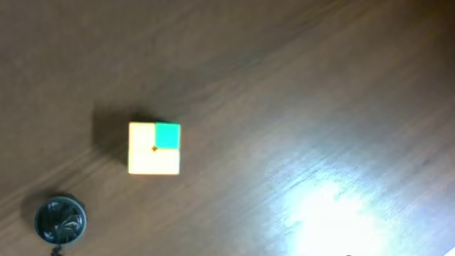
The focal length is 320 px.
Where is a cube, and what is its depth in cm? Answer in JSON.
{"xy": [154, 136], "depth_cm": 30.6}
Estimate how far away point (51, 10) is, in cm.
32.3
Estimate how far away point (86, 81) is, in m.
0.337
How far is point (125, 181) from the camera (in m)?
0.355
